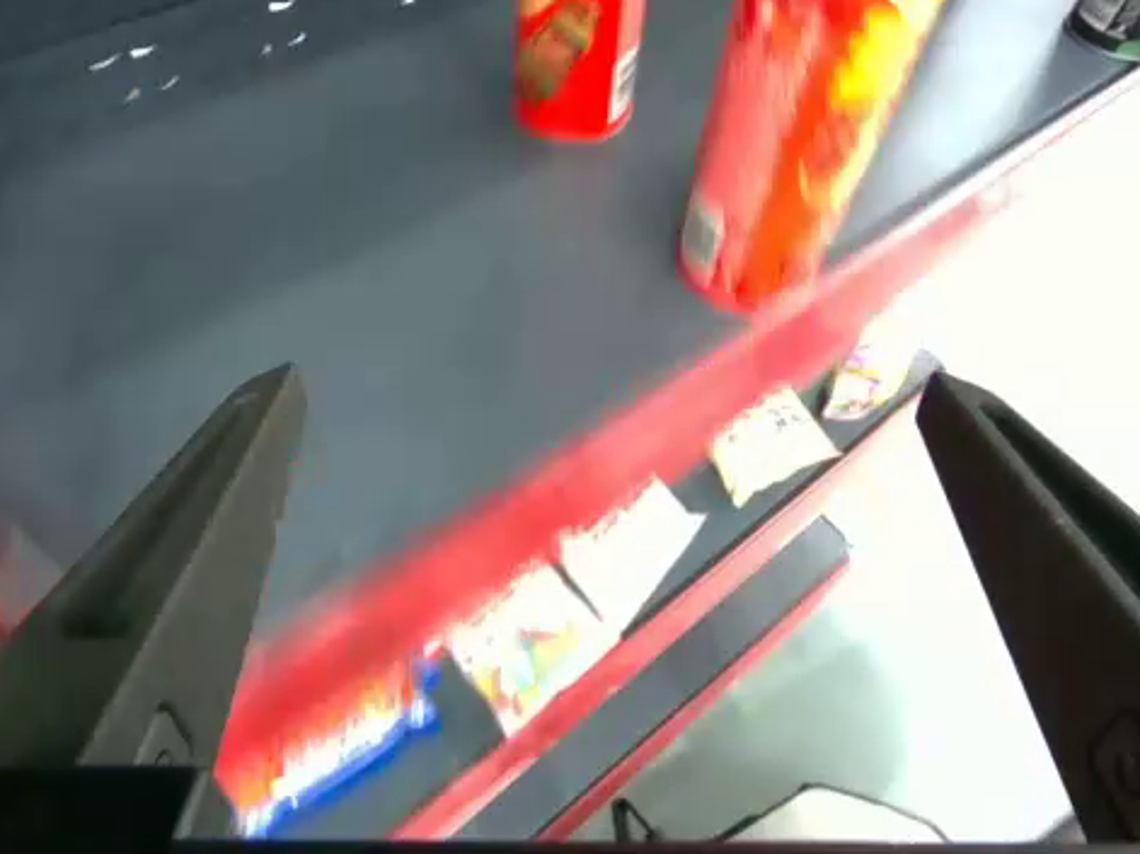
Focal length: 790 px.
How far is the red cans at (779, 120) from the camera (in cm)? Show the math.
Real size ~ 6.4 cm
Endpoints: (718, 93), (868, 161)
Size in pixels = sqrt((868 - 718)**2 + (161 - 93)**2) = 165 px
Distance = focal length * real size / size in pixels = 790 * 6.4 / 165 = 30.6 cm
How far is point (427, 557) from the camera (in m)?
0.276
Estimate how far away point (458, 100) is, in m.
0.433
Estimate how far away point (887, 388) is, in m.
0.820
